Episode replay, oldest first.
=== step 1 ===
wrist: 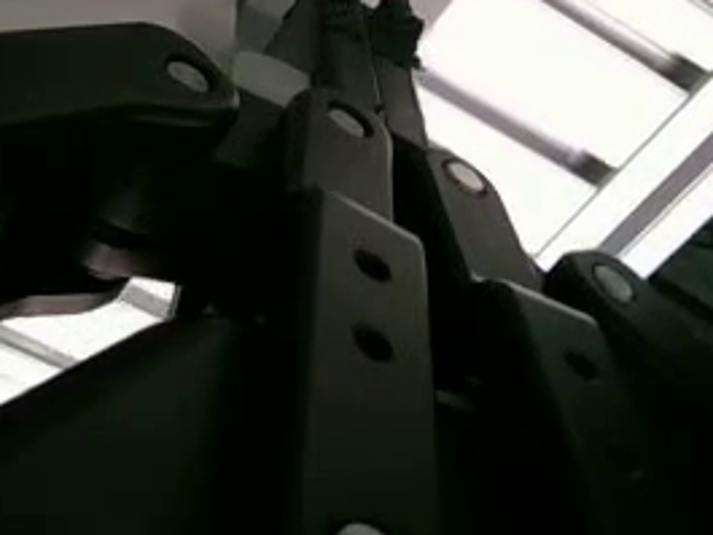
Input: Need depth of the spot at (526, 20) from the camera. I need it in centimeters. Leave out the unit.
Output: 30
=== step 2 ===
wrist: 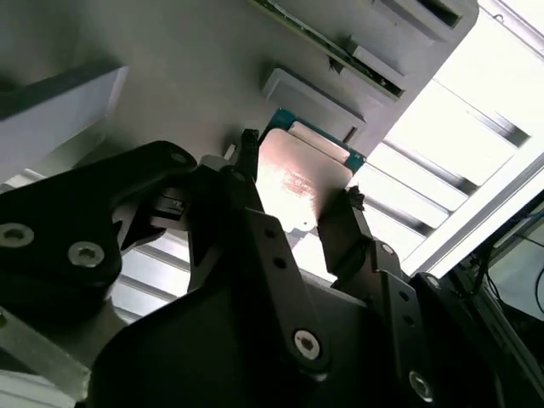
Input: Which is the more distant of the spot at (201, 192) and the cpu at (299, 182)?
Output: cpu at (299, 182)
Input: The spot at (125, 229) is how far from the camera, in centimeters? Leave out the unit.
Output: 9
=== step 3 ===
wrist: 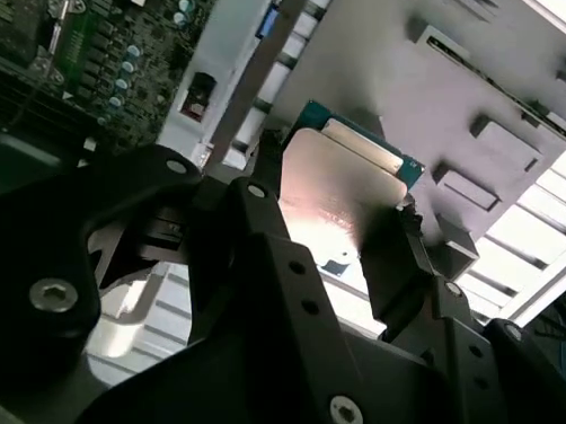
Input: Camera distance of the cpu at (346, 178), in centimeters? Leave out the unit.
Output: 14
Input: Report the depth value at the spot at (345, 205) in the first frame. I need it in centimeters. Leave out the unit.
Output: 10
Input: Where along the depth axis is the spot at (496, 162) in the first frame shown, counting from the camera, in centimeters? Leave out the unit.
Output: 33
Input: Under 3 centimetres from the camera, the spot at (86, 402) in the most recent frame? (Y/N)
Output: N.
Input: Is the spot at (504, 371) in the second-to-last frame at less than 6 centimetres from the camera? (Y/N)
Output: N.
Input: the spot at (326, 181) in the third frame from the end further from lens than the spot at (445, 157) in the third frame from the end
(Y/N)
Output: N.
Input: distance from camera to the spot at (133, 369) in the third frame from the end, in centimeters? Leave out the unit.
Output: 8
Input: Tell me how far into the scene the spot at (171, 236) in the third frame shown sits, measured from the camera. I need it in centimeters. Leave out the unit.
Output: 11
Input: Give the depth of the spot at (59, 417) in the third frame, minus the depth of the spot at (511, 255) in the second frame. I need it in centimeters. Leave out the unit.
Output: -107
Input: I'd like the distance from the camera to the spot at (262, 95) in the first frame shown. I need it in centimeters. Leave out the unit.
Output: 13
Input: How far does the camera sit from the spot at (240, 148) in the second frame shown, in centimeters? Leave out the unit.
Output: 13
